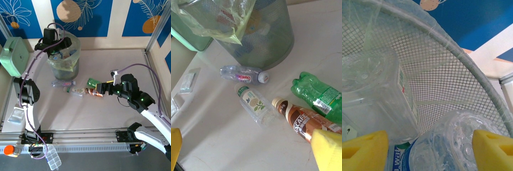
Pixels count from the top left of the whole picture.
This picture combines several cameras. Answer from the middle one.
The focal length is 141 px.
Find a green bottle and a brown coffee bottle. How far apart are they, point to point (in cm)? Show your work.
Green bottle: at (323, 98), depth ≈ 27.4 cm
Brown coffee bottle: at (305, 121), depth ≈ 27.0 cm
Offset across the image ≈ 5.8 cm
Depth offset = 27.4 - 27.0 = 0.4 cm
Total distance = √(offset across the image² + depth offset²) = √(5.8² + 0.4²) = 5.8 cm
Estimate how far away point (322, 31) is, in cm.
42.3
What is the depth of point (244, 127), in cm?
39.6
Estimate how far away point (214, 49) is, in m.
0.689
